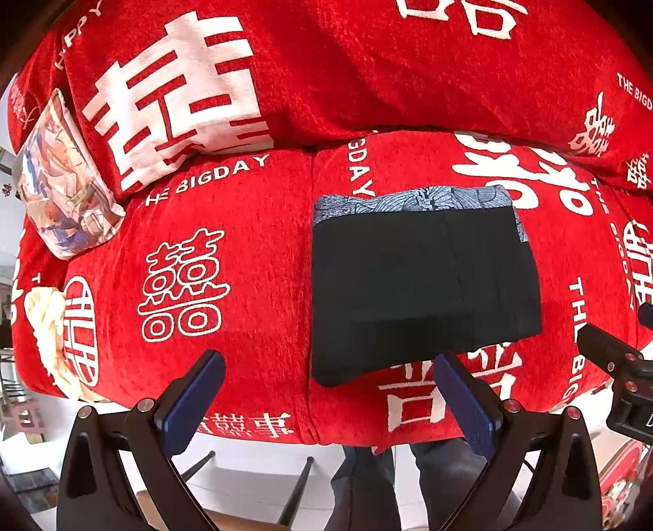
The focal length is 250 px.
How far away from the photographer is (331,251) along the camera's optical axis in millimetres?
258

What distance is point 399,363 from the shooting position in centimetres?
23.2

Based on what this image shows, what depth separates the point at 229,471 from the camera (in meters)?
0.701

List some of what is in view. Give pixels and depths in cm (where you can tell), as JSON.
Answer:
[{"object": "cushion", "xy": [65, 180]}, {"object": "folded pants", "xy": [425, 286], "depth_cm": 23.6}, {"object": "sofa seat", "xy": [245, 253], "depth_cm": 35.3}]

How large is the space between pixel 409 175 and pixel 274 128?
0.230 meters

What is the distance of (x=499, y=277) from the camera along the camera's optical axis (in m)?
0.225

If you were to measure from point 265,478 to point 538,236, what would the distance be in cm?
106.8

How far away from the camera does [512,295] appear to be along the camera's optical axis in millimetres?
218

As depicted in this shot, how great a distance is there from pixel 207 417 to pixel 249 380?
115 mm

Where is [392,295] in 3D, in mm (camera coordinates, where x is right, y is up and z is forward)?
(62, -18, 239)

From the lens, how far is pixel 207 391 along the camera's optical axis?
0.091 m

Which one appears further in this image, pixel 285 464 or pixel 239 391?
pixel 285 464

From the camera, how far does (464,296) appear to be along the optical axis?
228 mm

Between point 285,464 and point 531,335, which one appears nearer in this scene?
point 531,335

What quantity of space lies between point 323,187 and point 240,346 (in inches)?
10.73

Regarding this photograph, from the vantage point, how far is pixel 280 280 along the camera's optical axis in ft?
1.130

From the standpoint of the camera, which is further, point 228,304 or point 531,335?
point 228,304

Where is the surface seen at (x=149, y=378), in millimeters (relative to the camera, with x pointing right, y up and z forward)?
(-298, -168, 313)
